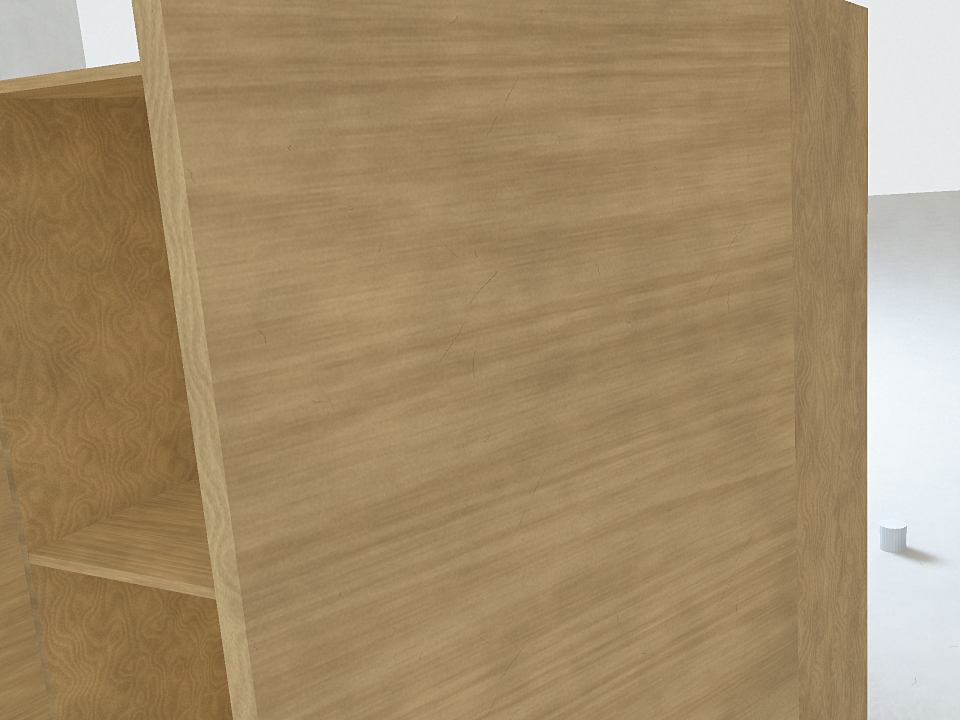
Q1. Depth to the cap at (892,536), please.
(A) 264 cm
(B) 114 cm
(C) 173 cm
A1. B

Q2. Depth to the surface at (33,52), please.
(A) 564 cm
(B) 353 cm
(C) 221 cm
A2. A

Q3. Depth to the surface at (46,421), please.
(A) 263 cm
(B) 61 cm
(C) 127 cm
(D) 29 cm
A3. B

Q4. Depth to the surface at (124,717), please.
(A) 67 cm
(B) 162 cm
(C) 104 cm
A4. A

